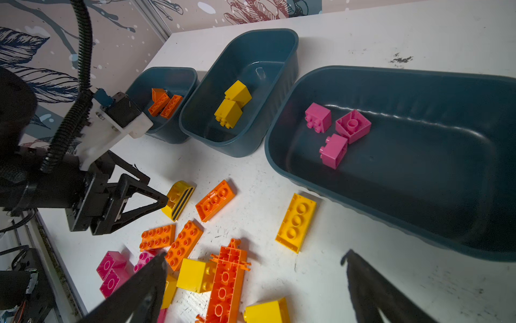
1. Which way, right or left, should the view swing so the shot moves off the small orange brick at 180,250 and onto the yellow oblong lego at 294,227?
right
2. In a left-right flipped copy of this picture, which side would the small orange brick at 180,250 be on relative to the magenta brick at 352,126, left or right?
right
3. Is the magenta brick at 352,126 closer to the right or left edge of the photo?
right
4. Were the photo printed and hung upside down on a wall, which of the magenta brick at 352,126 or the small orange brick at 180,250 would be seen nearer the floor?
the magenta brick
